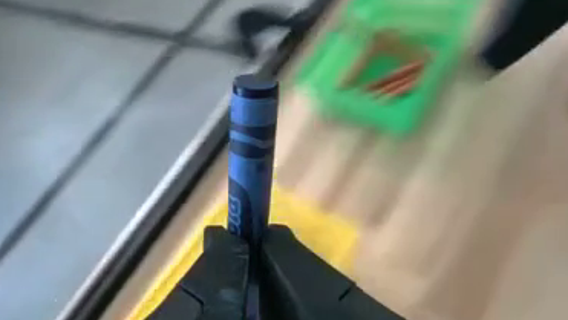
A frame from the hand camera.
Q: how far is pixel (544, 3) from the blue crayon @ (248, 153) in real life
A: 18.1 cm
Q: I need the actual distance from pixel (238, 88) to pixel (107, 97), not the on-screen one.
A: 226.8 cm
Q: How much more remote from the camera is pixel (535, 181) than the blue crayon @ (248, 153)?
A: 31.9 cm
